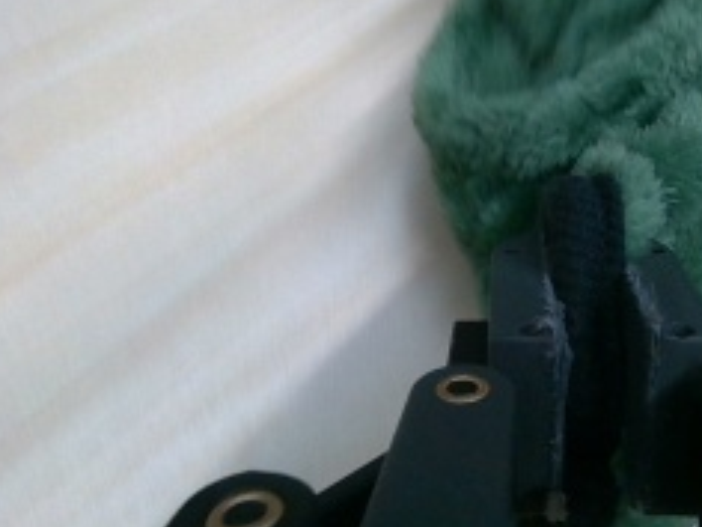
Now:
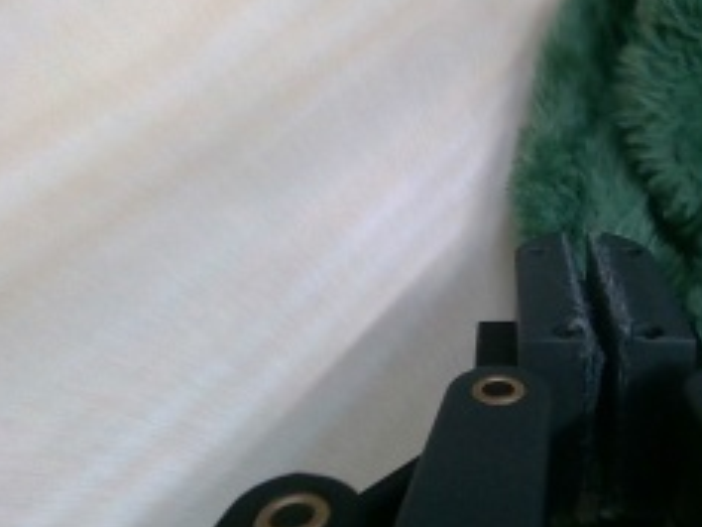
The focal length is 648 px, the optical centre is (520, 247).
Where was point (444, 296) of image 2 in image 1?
[393, 110]
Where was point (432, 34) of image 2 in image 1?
out of view
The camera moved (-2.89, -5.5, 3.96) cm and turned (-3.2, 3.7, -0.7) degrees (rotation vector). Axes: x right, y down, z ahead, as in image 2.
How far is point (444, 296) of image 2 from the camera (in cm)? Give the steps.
Same point in image 1: (393, 110)
Lens distortion: small
Without the rotation = (393, 110) rotated by (3.2, -3.7, 0.7) degrees = (349, 67)
Parallax in y = 67 - 296 = -229 px
Pixels from centre = 67 - 247 = -180 px
Depth = (focal length * move down - pixels from centre * move ahead) / parallax = (648 * (-5.5) - (-180) * 3.96) / (-229) = (-3564 - (-712.8)) / (-229) = -2851.2 / (-229) = 12.5 cm
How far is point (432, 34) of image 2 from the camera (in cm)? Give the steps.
Same point in image 1: out of view, so can't triangulate
Depth ≈ 15.3 cm
